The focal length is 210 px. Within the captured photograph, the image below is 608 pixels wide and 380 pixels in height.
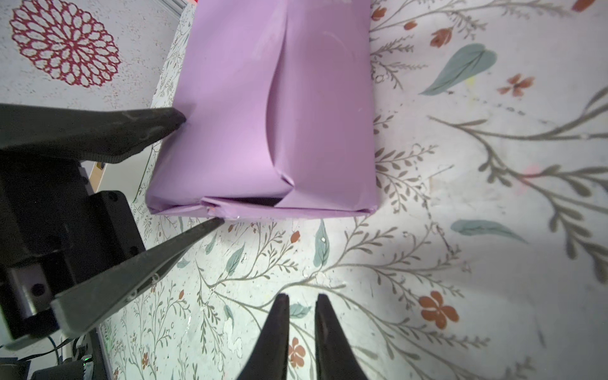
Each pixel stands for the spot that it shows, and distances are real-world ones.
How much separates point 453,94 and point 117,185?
1.735ft

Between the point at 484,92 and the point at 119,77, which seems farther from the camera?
the point at 119,77

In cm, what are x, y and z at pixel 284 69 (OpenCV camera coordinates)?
(-0.7, -4.4, 8.6)

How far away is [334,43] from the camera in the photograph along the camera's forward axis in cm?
10.4

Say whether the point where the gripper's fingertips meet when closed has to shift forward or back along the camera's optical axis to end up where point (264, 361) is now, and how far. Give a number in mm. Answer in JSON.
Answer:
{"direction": "back", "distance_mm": 35}

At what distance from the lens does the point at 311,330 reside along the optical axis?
0.430ft

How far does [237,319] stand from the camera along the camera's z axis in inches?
6.81

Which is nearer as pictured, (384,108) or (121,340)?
(384,108)

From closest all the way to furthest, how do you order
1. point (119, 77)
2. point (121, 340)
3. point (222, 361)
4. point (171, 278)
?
1. point (222, 361)
2. point (171, 278)
3. point (121, 340)
4. point (119, 77)

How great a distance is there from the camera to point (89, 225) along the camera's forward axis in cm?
13.7

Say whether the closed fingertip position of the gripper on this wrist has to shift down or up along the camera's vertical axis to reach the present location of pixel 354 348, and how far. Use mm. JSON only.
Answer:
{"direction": "down", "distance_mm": 32}

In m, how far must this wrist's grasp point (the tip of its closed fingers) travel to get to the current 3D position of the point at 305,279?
0.05

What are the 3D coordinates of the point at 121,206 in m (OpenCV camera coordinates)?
(-0.134, 0.016, 0.157)

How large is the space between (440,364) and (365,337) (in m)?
0.03

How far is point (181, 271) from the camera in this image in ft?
0.81

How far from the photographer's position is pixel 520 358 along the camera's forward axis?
78 mm

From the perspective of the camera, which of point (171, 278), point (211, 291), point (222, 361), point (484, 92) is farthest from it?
point (171, 278)

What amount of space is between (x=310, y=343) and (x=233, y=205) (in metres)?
0.09

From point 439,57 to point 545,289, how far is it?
11.4cm

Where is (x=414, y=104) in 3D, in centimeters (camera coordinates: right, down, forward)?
(6.6, -4.4, 12.5)

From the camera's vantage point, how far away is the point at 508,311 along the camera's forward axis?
0.08m

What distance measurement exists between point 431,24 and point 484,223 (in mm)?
114

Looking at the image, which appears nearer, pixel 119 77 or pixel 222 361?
pixel 222 361

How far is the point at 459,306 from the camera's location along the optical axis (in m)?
0.09

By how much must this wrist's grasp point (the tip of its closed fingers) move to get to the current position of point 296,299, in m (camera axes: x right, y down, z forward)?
(-0.003, 0.022, 0.048)

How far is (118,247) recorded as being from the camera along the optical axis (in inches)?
5.69
